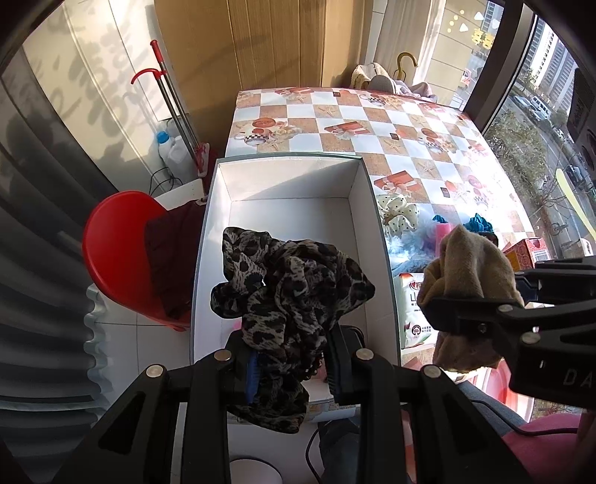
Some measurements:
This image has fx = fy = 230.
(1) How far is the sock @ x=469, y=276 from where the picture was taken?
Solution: 8.4 cm
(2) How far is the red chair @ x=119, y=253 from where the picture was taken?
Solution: 45.3 cm
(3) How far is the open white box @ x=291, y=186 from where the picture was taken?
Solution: 34.4 cm
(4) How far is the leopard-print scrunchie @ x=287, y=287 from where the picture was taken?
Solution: 8.7 cm
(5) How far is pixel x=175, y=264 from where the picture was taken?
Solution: 57.4 cm
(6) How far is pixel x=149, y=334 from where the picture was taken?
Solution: 79.8 cm
